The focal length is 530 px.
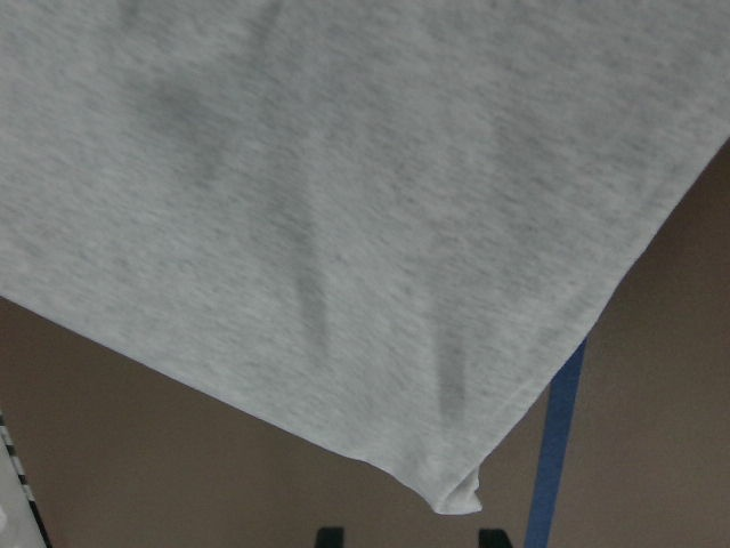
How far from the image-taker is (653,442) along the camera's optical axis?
0.21 metres

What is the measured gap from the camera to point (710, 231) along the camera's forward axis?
169 millimetres

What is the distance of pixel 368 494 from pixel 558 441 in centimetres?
8.6

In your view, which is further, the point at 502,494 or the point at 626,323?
the point at 502,494

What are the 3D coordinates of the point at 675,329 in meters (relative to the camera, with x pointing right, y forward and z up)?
(0.110, 0.187, -0.020)

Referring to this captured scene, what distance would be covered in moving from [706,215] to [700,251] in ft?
0.04

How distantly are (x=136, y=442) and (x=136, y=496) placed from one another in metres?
0.04

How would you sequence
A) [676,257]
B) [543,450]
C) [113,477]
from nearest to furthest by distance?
[676,257], [543,450], [113,477]

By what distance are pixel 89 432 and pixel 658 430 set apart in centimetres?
24.8

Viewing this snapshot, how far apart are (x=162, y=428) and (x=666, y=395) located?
0.693 ft

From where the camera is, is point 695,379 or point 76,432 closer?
point 695,379

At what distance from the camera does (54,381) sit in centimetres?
23.6

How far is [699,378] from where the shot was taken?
0.640ft

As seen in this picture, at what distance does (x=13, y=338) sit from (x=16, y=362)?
0.01m

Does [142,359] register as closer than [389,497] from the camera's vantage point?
Yes

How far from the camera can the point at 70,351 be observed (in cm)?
22.7

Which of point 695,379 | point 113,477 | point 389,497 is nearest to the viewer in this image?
point 695,379

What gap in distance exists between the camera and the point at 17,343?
22.9 cm

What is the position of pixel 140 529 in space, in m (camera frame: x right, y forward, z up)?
(-0.116, 0.272, -0.133)

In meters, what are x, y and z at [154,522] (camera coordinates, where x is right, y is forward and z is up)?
(-0.108, 0.267, -0.127)

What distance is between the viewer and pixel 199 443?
23.9cm

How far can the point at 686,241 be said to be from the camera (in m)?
0.17

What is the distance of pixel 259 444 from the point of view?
23.4 centimetres
